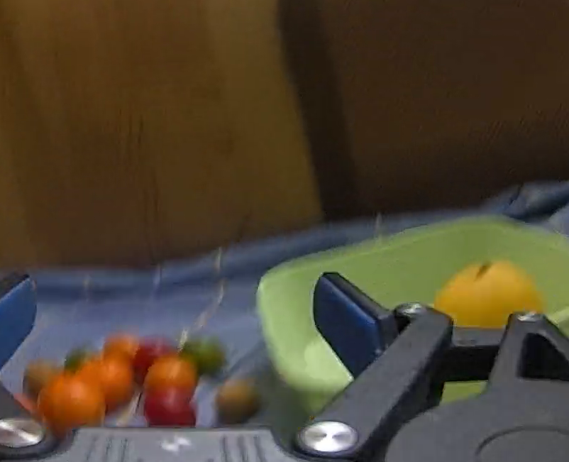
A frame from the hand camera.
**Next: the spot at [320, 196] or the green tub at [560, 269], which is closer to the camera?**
the green tub at [560, 269]

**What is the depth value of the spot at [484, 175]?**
46.9 cm

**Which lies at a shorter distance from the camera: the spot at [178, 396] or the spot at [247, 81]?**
the spot at [178, 396]

